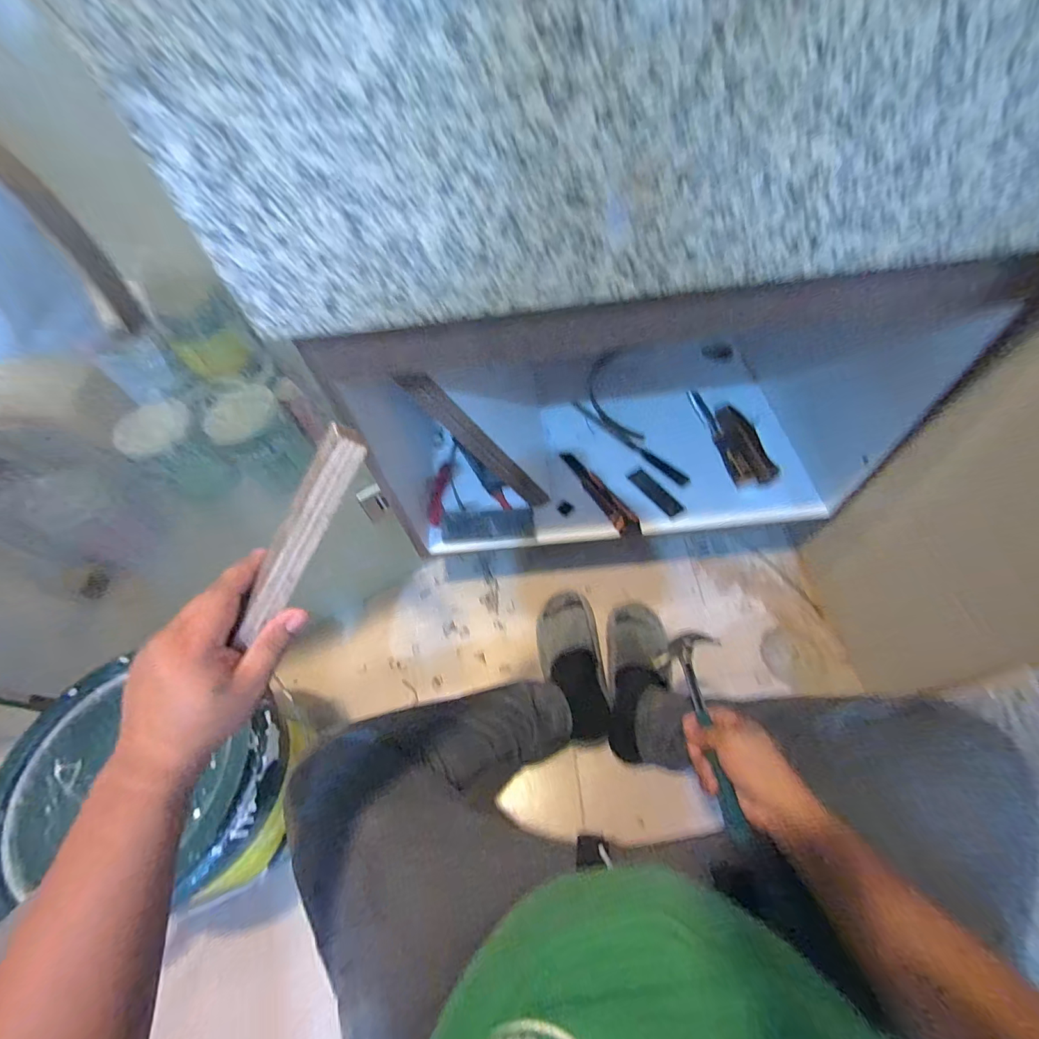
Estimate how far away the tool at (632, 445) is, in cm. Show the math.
Opposite edges: (578, 402), (688, 483)
Physical size parallel to the image plane ≈ 29.9 cm
Size in the image = sqrt((688 - 578)^2 + (483 - 402)^2) = 137 px
Focal length ≈ 440 px
Distance from the camera = focal length * physical size / size in the image = 440 * 29.9 / 137 = 96.0 cm
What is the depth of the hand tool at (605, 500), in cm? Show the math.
Opposite edges: (568, 452), (635, 535)
Physical size parallel to the image plane ≈ 21.2 cm
Size in the image = sqrt((635 - 568)^2 + (535 - 452)^2) = 107 px
Distance from the camera = focal length * physical size / size in the image = 440 * 21.2 / 107 = 87.2 cm
